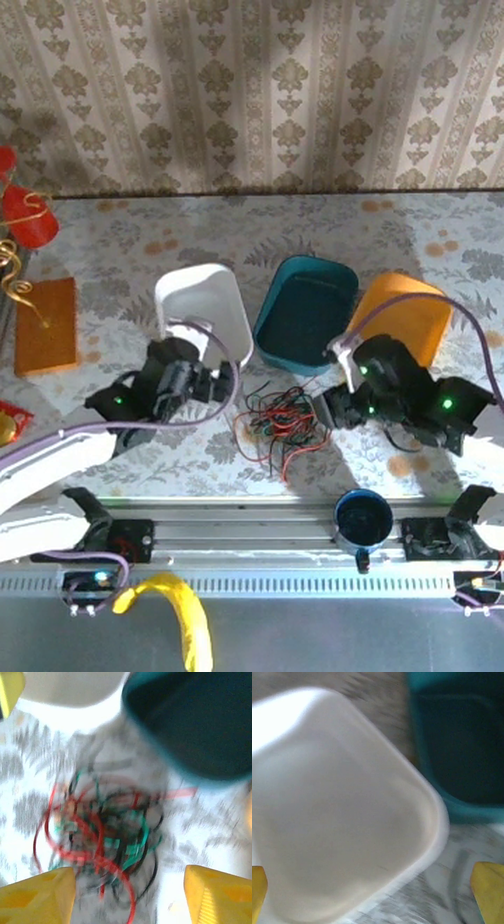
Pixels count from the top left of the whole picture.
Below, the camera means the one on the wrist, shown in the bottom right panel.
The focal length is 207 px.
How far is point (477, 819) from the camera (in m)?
0.201
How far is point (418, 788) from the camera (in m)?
0.181
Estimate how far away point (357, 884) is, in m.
0.202
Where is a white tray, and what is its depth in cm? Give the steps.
Position in the image: (325, 825)
Edge pixels: (277, 695), (375, 905)
Span in pixels = √((375 − 277)² + (905 − 695)²) = 232 px
True span ≈ 25.7 cm
Depth = focal length × true span / span in pixels = 207 × 25.7 / 232 = 22.9 cm
